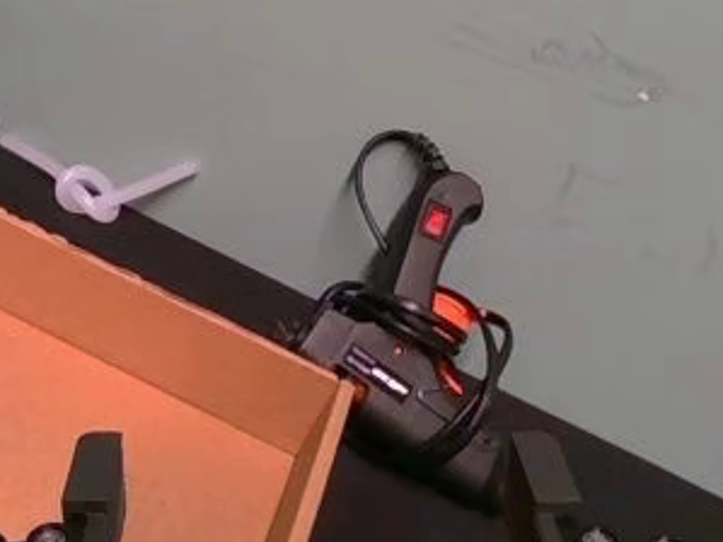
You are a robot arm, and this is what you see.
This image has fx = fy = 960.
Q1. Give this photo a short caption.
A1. Corded black tool beside a cardboard box

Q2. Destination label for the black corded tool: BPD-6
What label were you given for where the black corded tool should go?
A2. The black corded tool should go to BPD-6.

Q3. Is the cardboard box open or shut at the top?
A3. The box is open at the top.

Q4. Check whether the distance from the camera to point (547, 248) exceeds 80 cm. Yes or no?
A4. no

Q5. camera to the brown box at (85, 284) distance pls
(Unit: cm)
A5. 34.4 cm

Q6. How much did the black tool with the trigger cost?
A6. Can't tell from the photo.

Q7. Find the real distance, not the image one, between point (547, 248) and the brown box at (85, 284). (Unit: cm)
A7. 19.2 cm

